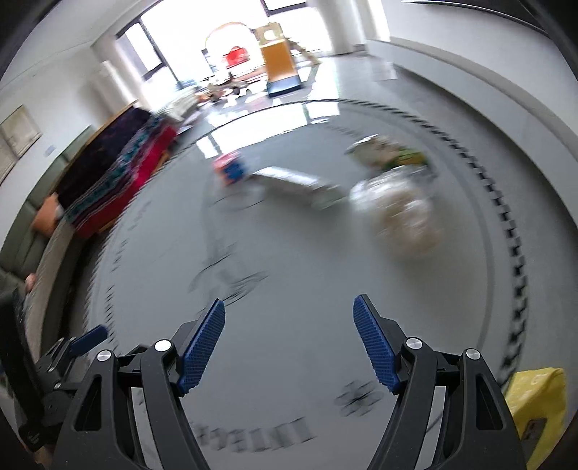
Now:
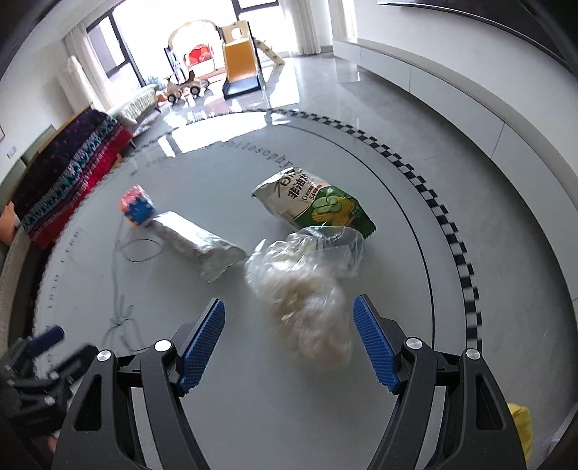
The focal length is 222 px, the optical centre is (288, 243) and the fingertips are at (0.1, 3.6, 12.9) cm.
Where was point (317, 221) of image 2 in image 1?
[402, 163]
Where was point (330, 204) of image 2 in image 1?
[410, 154]
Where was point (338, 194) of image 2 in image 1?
[414, 149]
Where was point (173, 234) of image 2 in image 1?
[282, 180]
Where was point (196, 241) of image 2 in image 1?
[306, 182]
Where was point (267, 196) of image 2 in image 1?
[359, 151]
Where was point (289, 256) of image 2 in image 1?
[389, 181]
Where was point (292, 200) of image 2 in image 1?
[380, 153]
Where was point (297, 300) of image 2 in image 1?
[402, 204]
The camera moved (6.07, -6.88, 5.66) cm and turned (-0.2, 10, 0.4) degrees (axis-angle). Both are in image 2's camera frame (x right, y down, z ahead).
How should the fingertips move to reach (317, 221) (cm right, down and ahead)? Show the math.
Same point in image 1: (402, 163)
Lens distortion: too large to triangulate
Depth ≈ 16.9 cm
Right of the camera = (x - centre x) × depth / focal length = (317 - 288) × 16.9 / 222 = 2.2 cm
Down from the camera = (y - centre y) × depth / focal length = (221 - 243) × 16.9 / 222 = -1.7 cm
Offset = (right, down, depth) - fingertips = (2.2, -1.7, 16.9) - (0.1, 3.6, 12.9) = (2.1, -5.3, 4.0) cm
Would the fingertips close on that exact spot? no
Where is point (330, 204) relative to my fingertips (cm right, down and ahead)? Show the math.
Same point in image 1: (410, 154)
Lens distortion: too large to triangulate
Depth ≈ 16.7 cm
Right of the camera = (x - centre x) × depth / focal length = (330 - 288) × 16.7 / 222 = 3.2 cm
Down from the camera = (y - centre y) × depth / focal length = (204 - 243) × 16.7 / 222 = -2.9 cm
Offset = (right, down, depth) - fingertips = (3.2, -2.9, 16.7) - (0.1, 3.6, 12.9) = (3.1, -6.5, 3.8) cm
Would the fingertips close on that exact spot? no
